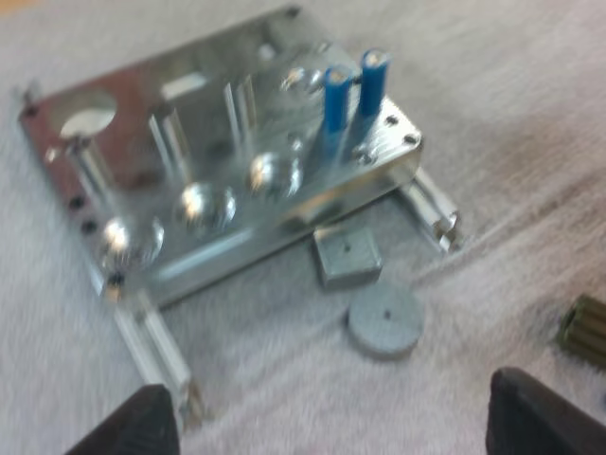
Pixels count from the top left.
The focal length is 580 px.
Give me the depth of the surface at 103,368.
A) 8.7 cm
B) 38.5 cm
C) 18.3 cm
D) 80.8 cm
B
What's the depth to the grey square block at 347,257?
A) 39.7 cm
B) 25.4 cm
A
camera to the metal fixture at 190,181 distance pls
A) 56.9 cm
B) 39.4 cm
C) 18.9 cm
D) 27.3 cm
B
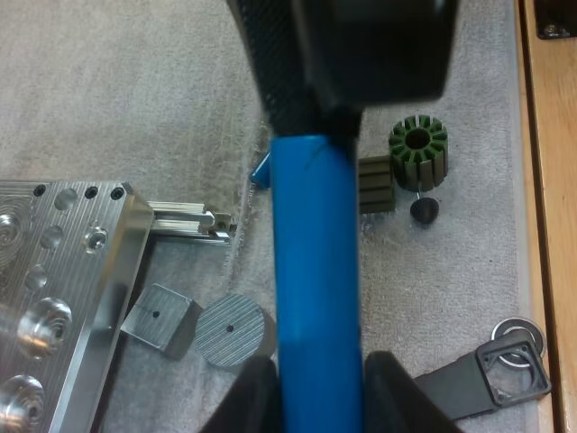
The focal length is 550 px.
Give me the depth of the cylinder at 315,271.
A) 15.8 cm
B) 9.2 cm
B
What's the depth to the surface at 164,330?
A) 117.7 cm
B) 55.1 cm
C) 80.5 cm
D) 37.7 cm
D
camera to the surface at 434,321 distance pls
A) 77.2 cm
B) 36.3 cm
B
